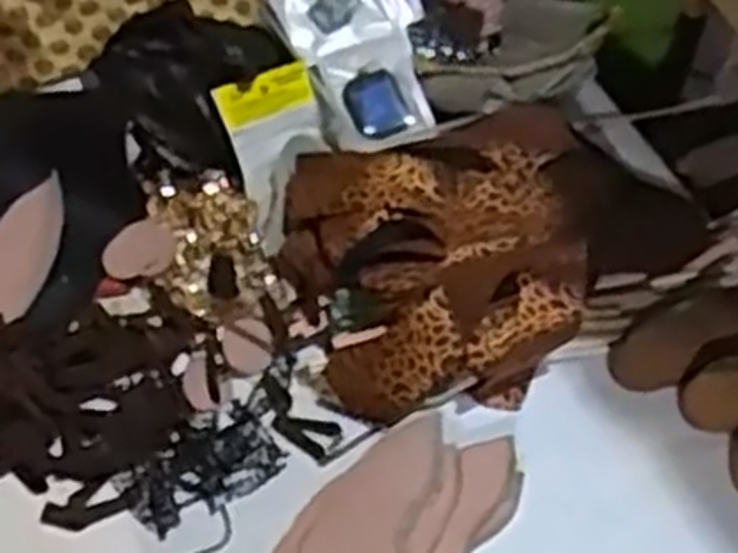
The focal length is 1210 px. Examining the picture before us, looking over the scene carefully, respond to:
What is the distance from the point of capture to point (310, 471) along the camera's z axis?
742 mm

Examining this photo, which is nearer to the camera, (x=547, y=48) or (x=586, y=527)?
(x=586, y=527)

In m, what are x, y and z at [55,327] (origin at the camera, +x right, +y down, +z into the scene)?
(-0.205, 0.033, 0.779)

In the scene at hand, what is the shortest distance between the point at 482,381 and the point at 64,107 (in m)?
0.355

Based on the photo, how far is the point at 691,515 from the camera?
0.756 metres

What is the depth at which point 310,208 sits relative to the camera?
0.803 metres

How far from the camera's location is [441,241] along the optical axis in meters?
0.773

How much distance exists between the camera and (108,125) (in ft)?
2.759

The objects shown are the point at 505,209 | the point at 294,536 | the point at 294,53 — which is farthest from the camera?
the point at 294,53

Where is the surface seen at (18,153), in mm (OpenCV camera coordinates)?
(-250, -88, 850)

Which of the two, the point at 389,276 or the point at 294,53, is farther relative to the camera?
the point at 294,53

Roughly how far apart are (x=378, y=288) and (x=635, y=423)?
191 millimetres

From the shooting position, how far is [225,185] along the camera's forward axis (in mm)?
817

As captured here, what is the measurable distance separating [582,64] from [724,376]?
0.798 ft

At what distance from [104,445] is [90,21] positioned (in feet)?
1.375

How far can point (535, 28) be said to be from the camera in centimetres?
88.9

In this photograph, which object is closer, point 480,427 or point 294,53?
point 480,427

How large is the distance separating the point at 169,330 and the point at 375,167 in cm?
17.3

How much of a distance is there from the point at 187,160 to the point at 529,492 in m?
0.322

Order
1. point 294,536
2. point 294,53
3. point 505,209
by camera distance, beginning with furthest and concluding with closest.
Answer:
1. point 294,53
2. point 505,209
3. point 294,536

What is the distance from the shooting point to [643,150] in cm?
95.1

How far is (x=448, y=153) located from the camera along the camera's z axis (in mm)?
806

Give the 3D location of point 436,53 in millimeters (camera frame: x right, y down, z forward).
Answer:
(50, -166, 906)
